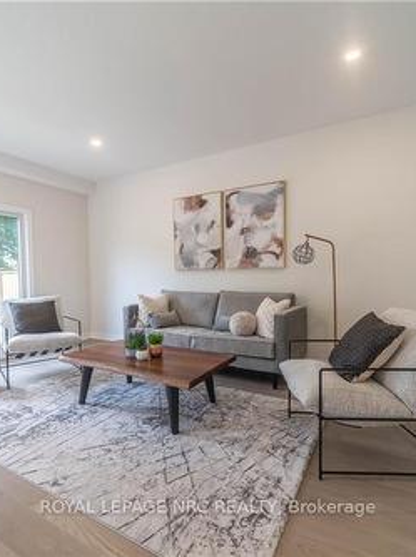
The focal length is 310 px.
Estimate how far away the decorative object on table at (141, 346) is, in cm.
247.9
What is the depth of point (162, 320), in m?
3.750
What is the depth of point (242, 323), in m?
3.141
